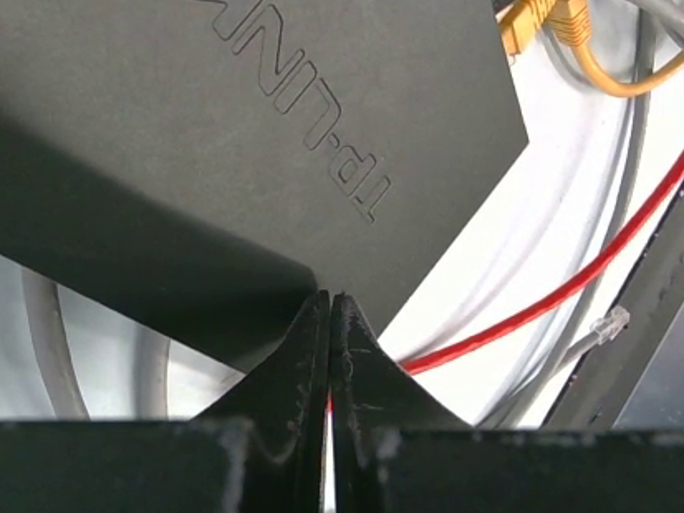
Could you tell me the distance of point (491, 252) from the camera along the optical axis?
26.7cm

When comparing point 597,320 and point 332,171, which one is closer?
point 332,171

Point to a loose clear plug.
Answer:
(610,325)

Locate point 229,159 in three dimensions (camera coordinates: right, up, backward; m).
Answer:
(-0.021, 0.018, -0.119)

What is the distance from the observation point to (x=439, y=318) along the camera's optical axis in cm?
26.1

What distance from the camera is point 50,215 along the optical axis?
0.330ft

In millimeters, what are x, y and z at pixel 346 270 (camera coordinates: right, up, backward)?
(1, -3, -164)

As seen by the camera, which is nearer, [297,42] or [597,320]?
[297,42]

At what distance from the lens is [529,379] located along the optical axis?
13.73 inches

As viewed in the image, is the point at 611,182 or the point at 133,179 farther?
the point at 611,182

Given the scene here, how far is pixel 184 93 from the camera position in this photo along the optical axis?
0.346ft

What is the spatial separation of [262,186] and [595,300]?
0.293 meters

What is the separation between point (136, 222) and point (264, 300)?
0.137 feet

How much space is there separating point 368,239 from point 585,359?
28.6 cm

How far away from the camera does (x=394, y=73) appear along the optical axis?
138 mm

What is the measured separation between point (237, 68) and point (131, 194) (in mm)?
28

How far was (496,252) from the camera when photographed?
0.888 ft

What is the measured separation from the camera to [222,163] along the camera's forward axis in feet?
0.389

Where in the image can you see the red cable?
[630,230]
